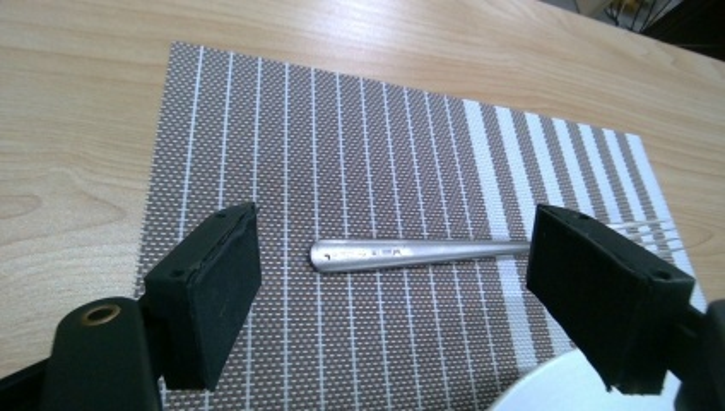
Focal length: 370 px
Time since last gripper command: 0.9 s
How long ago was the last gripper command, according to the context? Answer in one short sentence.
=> The last gripper command was 0.9 s ago.
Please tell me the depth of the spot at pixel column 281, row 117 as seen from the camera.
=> 168 mm.
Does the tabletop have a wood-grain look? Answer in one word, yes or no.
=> Yes
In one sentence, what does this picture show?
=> A metal fork lies on a striped woven placemat on a wooden table, with part of a white round object and two black gripper fingers also in view.
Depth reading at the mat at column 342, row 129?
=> 177 mm.
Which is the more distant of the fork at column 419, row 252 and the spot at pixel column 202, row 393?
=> The fork at column 419, row 252.
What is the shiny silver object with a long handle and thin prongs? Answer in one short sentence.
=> It is a fork.
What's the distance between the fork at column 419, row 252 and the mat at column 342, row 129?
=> 68 mm.
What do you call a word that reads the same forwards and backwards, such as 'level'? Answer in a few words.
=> A palindrome
